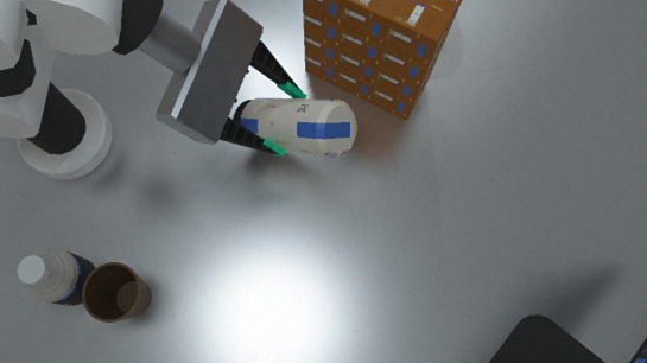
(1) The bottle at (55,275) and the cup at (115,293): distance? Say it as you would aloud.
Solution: eleven centimetres
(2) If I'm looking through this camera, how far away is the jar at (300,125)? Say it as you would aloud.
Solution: sixty-five centimetres
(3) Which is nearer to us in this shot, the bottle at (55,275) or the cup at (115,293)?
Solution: the bottle
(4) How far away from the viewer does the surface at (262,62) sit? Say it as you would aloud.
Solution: sixty-five centimetres
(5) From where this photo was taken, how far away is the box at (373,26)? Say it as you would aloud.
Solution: sixty-four centimetres
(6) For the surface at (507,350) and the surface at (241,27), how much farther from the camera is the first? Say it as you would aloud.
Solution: thirteen centimetres
